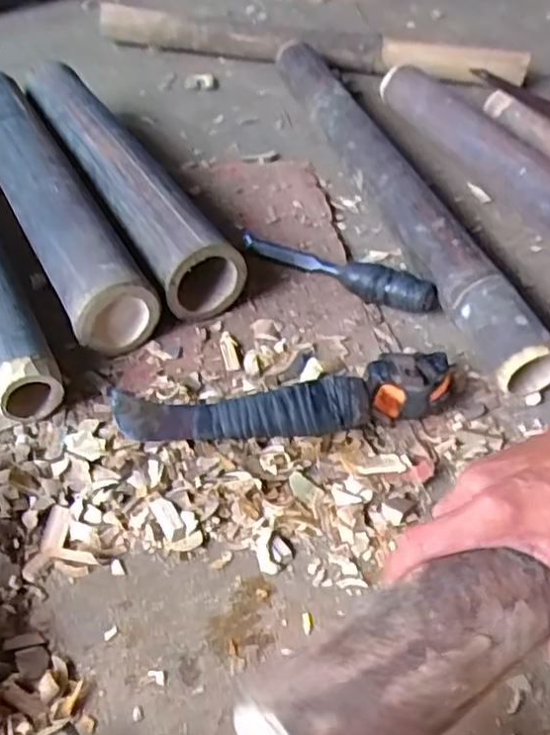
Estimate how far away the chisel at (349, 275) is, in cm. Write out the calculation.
Opposite edges: (247, 249), (438, 297)
Real size ≈ 20.1 cm
Apparent size = √((438 − 247)² + (297 − 249)²) = 197 px
Focal length ≈ 690 px
Depth = focal length × real size ÷ apparent size = 690 × 20.1 ÷ 197 = 70.4 cm
